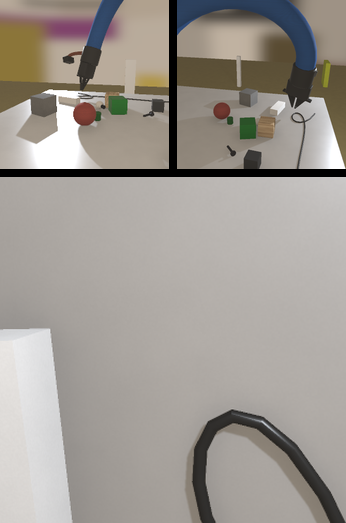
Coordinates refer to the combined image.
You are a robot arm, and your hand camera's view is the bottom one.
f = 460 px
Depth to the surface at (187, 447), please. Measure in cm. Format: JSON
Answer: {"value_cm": 15}
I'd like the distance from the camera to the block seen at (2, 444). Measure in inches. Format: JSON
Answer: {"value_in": 5}
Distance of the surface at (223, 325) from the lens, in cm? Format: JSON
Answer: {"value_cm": 14}
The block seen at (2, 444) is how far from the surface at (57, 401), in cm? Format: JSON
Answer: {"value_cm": 2}
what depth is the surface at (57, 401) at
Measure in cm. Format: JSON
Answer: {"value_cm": 15}
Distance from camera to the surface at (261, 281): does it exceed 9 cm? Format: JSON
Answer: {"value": true}
